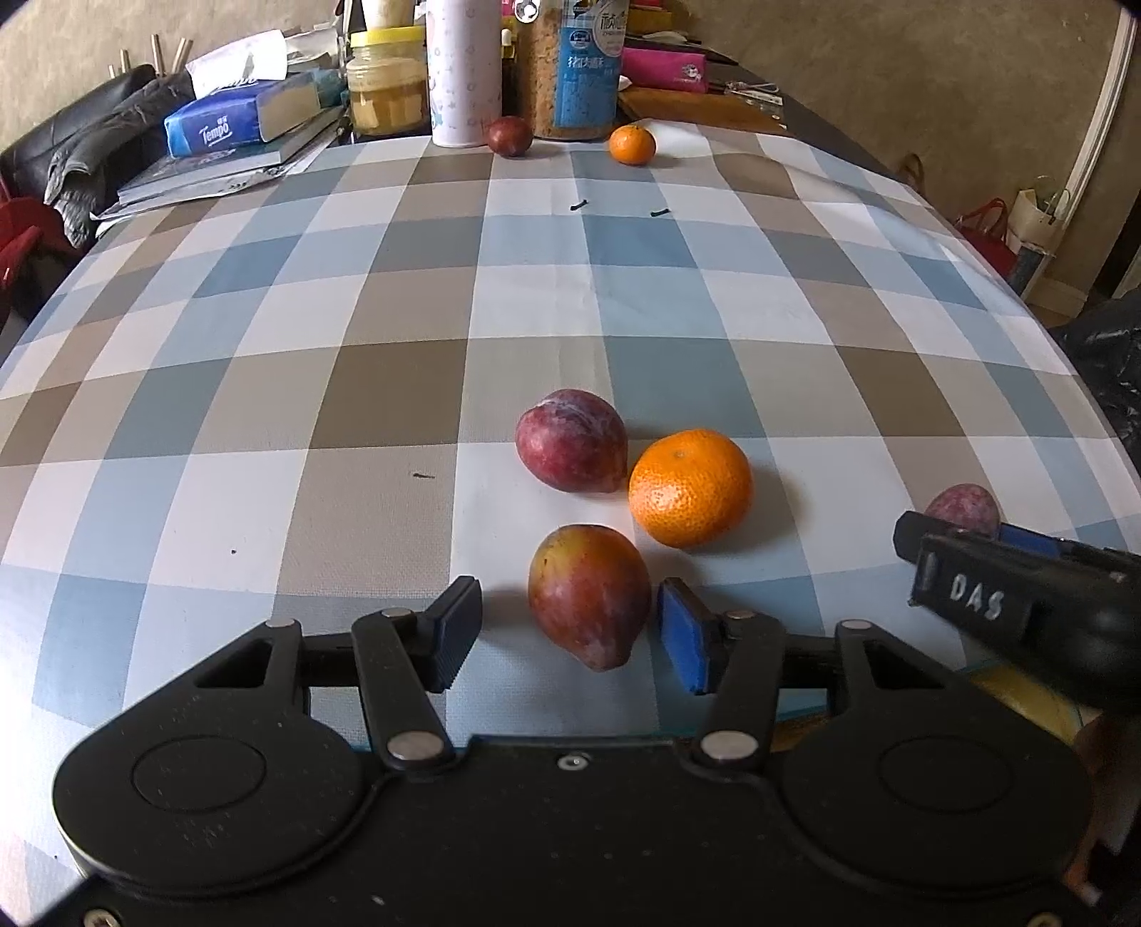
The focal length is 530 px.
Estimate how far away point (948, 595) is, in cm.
11.6
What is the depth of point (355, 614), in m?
0.159
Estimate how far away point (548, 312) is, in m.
0.255
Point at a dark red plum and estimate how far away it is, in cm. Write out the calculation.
Location: (572, 441)
Endpoints: (515, 441), (627, 441)
Size in the image = 627 - 515 = 112 px
Actual size ≈ 3.8 cm
Depth = focal length * actual size / size in the image = 530 * 3.8 / 112 = 18.0 cm
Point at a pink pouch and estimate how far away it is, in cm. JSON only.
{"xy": [662, 68], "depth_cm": 51.6}
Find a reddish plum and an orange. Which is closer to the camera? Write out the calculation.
Reddish plum: pixel (590, 593), depth ≈ 13.8 cm
Orange: pixel (689, 487), depth ≈ 15.9 cm
Comparison: 13.8 < 15.9
Closer to the camera: reddish plum
